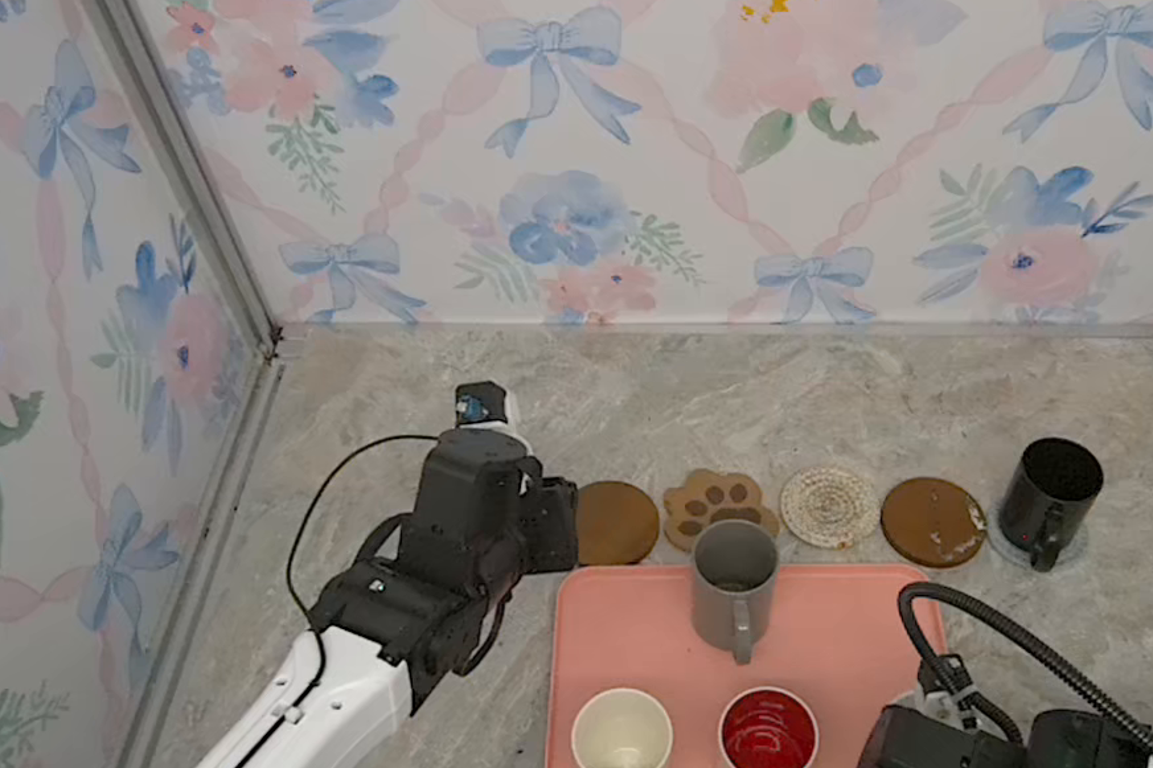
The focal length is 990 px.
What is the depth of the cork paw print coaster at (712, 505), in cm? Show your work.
Opposite edges: (663, 516), (761, 494)
Physical span ≈ 10.8 cm
Span in the image = √((761 - 663)² + (516 - 494)²) = 100 px
Distance from the camera = focal length · physical span / span in the image = 990 · 10.8 / 100 = 106.9 cm
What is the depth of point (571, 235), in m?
1.161
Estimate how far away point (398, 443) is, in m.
0.662
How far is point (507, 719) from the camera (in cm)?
91.8
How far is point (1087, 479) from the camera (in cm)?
98.0
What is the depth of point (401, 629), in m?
0.551
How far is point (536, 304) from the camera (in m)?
1.238
